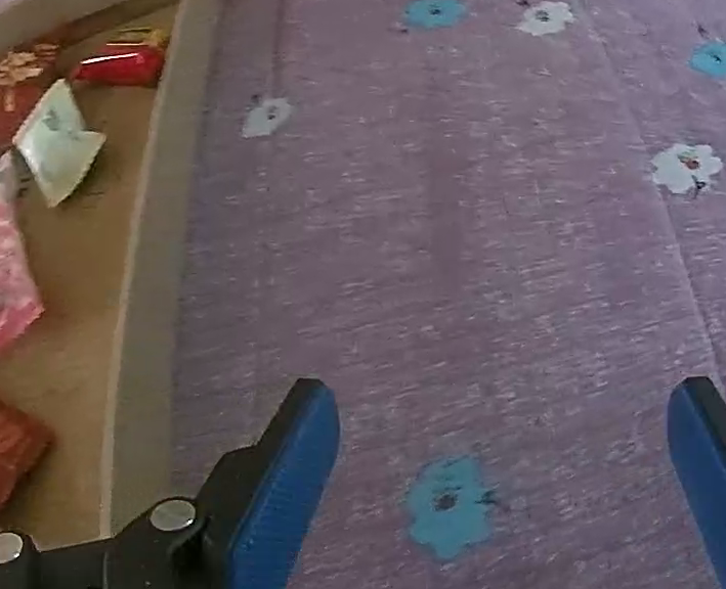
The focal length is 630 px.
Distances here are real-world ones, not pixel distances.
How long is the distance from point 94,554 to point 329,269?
114 millimetres

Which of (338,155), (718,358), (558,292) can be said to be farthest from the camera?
(338,155)

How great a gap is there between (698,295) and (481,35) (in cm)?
12.1

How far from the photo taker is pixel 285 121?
215 millimetres

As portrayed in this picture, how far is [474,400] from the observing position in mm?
151

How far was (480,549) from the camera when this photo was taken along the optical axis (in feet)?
0.44

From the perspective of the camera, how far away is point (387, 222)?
183 mm

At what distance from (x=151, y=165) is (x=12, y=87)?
0.469ft

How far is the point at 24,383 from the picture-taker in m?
0.20

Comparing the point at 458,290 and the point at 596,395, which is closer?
the point at 596,395

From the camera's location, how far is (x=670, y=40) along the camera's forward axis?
0.597 feet

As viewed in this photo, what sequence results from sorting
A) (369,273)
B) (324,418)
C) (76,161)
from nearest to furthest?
1. (324,418)
2. (369,273)
3. (76,161)

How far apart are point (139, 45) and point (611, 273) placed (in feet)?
0.66

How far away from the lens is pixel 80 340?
19.6 centimetres

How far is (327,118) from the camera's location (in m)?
0.21

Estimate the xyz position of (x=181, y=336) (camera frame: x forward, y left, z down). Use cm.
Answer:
(18.8, 5.6, 1.4)

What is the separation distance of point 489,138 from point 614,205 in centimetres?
4.5

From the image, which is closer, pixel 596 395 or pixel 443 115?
pixel 596 395

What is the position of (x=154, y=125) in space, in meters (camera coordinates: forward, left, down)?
(0.178, 0.064, -0.048)

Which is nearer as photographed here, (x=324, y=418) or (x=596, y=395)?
(x=324, y=418)

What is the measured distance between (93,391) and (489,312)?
12.4 cm

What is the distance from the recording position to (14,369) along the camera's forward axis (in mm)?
199

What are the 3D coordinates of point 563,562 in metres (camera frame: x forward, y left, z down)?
(0.128, -0.042, 0.061)
